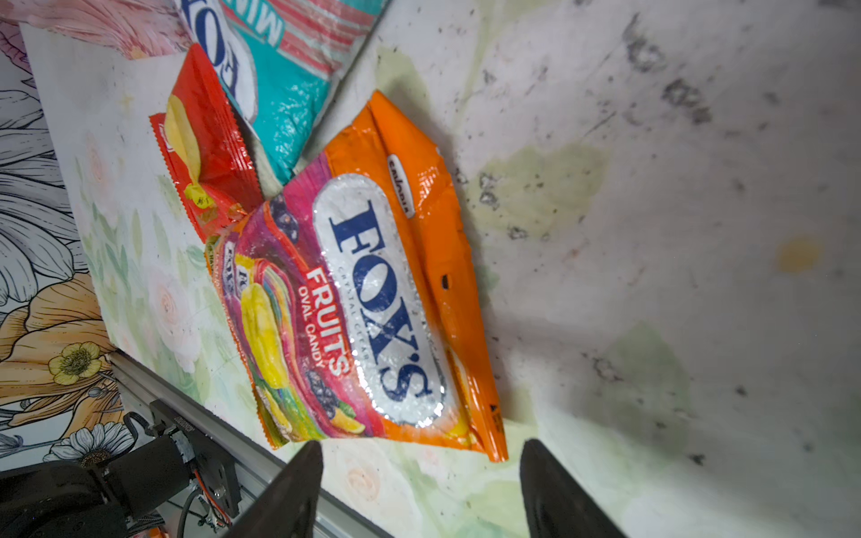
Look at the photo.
sideways and up-down fingertip shift to the small red packet at (204, 154) = Left by 118 mm; up by 73 mm.
the small red packet at (204, 154) ahead of fingertips along the tool axis = 109 mm.
